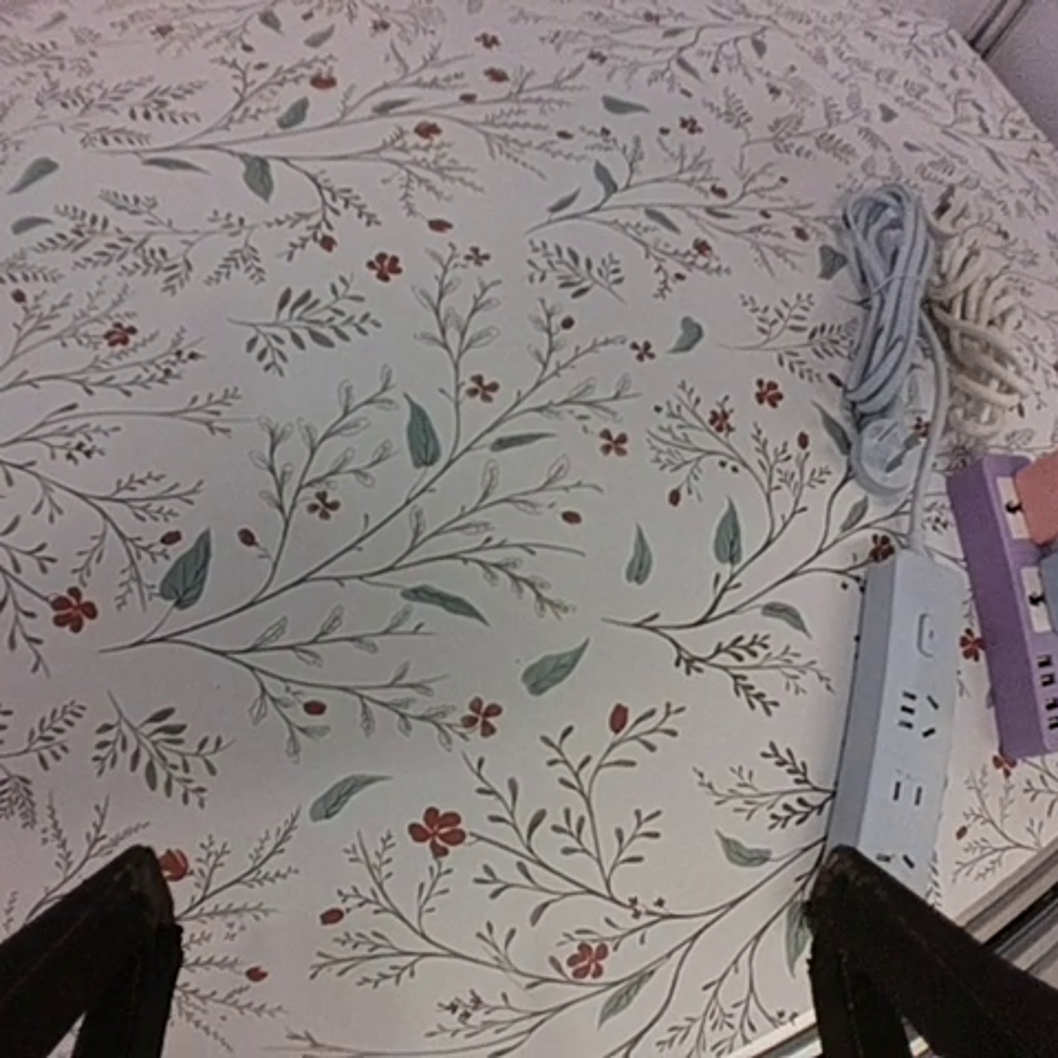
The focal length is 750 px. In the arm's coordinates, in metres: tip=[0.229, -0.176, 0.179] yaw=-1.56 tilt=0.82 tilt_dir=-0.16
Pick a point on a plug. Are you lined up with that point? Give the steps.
Plug: at (895, 759)
Going straight down, the gripper lands at: (399, 837)
Error right in the picture ~ 0.197 m
Error up in the picture ~ 0.022 m
Picture right, in the arm's axes = (cos(yaw), sin(yaw)) = (cos(-1.56), sin(-1.56)) = (0.011, -1.000)
Picture up, in the arm's axes = (-sin(yaw), cos(yaw)) = (1.000, 0.011)
Move = error right * picture right + error up * picture up = 0.197 * (0.011, -1.000) + 0.022 * (1.000, 0.011) = (0.024, -0.197) m
Goal = tip + move = (0.229, -0.176) + (0.024, -0.197) = (0.253, -0.373) m
Length of the move = sqrt(0.024**2 + (-0.197)**2) = 0.198 m
Lined up (within 0.02 m)? 0.198 >= 0.02, so no
